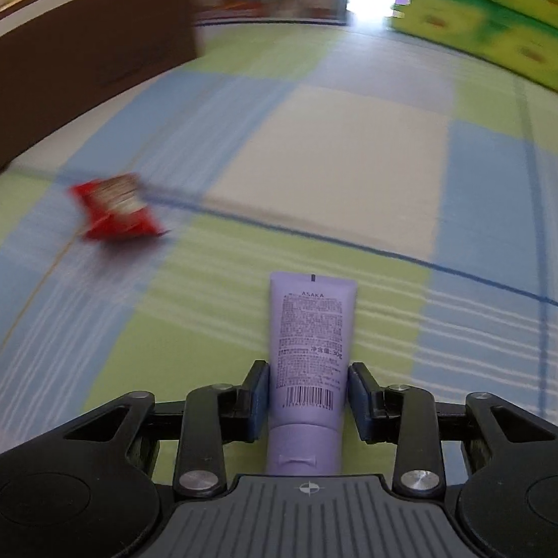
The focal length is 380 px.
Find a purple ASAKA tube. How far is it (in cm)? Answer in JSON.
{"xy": [311, 309], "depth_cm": 13.4}
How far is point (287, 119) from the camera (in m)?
0.282
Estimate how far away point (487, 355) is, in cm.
17.9
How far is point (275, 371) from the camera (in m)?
0.126
